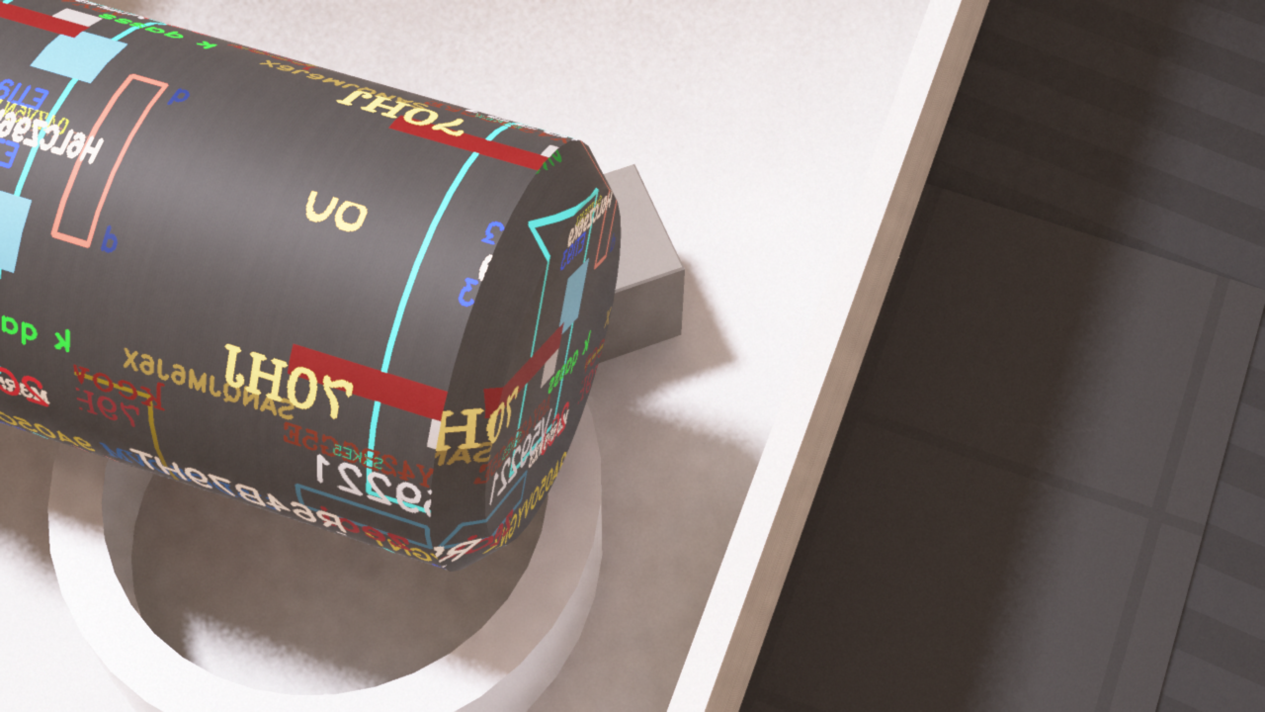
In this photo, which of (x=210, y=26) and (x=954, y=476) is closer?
(x=954, y=476)

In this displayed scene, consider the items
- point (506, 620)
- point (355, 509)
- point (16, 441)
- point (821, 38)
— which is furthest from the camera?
point (821, 38)

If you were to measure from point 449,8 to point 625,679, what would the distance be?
15.1 centimetres

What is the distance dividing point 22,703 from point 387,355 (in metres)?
0.12

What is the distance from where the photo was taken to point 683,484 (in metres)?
0.38

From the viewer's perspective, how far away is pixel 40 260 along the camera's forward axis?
29.6cm

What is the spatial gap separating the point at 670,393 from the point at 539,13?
9.3 centimetres

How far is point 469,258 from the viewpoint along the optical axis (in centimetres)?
28.5

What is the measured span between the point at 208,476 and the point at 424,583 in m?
0.07

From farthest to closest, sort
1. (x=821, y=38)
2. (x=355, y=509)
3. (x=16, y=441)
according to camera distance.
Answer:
(x=821, y=38), (x=16, y=441), (x=355, y=509)

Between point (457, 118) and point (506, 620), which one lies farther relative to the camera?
point (506, 620)

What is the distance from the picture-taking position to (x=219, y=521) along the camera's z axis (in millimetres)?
370

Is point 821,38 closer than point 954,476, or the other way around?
point 954,476

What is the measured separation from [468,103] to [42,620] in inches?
5.22

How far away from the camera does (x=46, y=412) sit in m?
0.31

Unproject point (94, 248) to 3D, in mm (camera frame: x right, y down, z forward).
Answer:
(-77, -15, 294)

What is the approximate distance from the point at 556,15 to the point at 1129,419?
143mm

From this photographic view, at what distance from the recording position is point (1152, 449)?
0.38 metres

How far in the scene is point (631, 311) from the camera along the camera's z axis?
37.3 cm

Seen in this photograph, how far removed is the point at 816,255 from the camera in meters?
0.40

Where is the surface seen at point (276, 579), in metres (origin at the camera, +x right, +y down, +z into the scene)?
(-0.064, 0.040, 0.365)

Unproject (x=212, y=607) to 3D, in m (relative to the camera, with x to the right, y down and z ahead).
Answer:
(-0.075, 0.045, 0.363)

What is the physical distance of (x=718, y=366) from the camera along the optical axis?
0.39 meters
